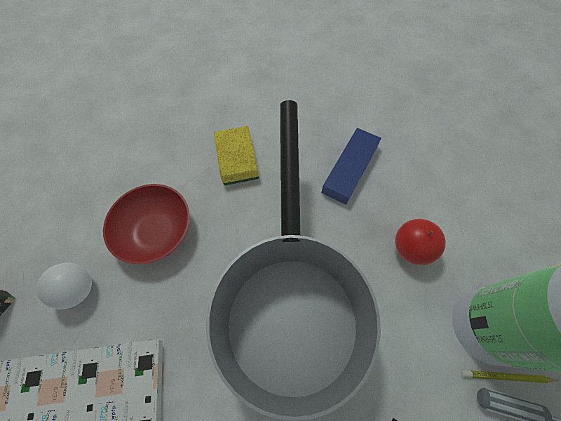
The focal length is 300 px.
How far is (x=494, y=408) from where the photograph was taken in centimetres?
32.8

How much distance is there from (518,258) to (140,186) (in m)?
0.530

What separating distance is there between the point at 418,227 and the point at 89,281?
16.57 inches

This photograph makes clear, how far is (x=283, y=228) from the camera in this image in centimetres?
33.8

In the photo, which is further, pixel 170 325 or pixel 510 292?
pixel 170 325

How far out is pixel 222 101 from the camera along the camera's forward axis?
0.538 metres

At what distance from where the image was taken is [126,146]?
1.651 ft

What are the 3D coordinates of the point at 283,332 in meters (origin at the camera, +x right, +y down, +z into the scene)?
(0.004, 0.151, 0.377)

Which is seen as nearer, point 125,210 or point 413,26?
point 125,210

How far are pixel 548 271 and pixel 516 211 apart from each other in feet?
0.711

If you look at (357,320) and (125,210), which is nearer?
(357,320)

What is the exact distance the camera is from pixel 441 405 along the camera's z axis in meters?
0.345

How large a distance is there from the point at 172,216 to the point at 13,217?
0.243 m

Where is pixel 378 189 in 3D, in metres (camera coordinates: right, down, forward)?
(0.148, -0.031, 0.458)

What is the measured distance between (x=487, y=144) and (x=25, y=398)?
70.9 cm

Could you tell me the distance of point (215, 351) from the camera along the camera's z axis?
0.971 feet

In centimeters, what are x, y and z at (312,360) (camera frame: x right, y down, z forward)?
(3.8, 17.9, 36.3)

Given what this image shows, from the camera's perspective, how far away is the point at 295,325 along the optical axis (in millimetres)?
380

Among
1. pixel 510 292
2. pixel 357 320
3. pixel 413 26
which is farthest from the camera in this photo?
pixel 413 26

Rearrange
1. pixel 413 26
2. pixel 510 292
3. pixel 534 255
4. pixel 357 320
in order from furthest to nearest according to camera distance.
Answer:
pixel 413 26 > pixel 534 255 > pixel 357 320 > pixel 510 292

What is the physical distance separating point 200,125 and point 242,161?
0.122 metres

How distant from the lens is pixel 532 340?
10.22 inches

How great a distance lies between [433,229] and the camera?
373 mm
